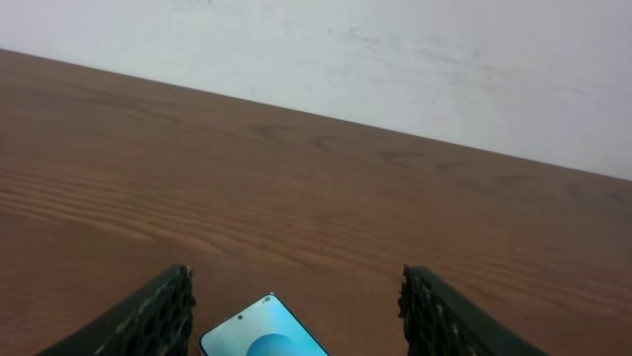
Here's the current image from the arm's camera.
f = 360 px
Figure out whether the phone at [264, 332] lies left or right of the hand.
Left.
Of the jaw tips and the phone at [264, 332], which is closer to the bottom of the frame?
The phone at [264, 332].
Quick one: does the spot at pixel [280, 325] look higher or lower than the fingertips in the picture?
Lower.
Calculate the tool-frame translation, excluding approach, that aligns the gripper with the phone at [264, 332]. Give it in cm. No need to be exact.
2 centimetres left / 15 centimetres down.
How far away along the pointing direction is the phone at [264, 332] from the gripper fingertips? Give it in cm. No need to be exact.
10 centimetres.
